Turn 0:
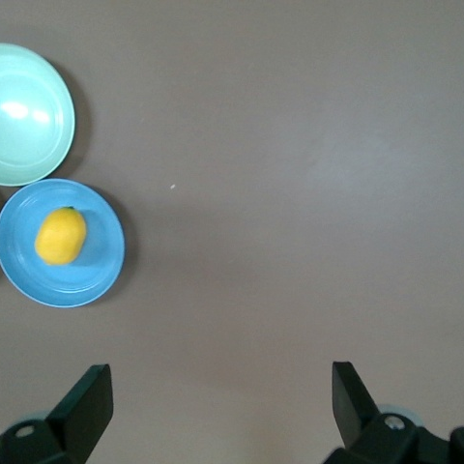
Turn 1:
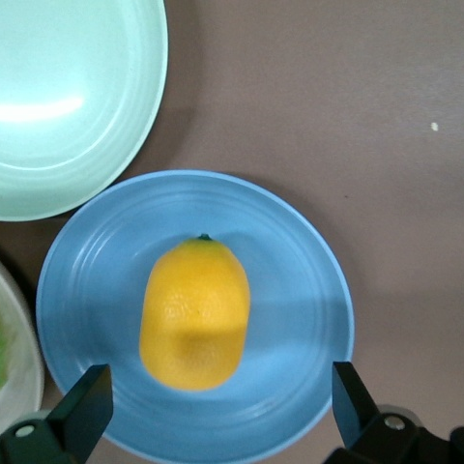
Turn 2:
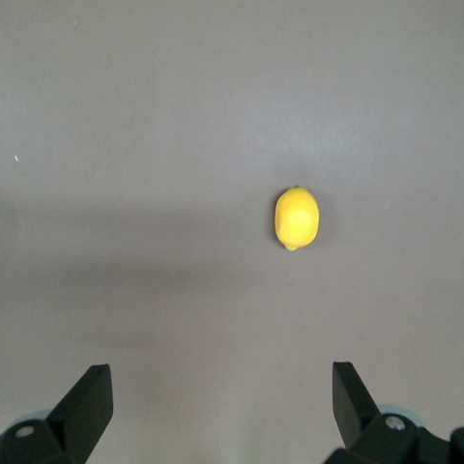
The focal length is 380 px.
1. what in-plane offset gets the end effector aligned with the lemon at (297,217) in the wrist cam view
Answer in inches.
3.2 inches to the right; 1.6 inches up
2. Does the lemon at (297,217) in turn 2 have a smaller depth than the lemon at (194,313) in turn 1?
no
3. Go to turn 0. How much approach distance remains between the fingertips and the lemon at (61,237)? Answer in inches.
approximately 14.4 inches
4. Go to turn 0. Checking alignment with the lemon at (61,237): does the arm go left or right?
left
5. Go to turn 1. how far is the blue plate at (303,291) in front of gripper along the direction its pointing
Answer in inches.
approximately 2.9 inches
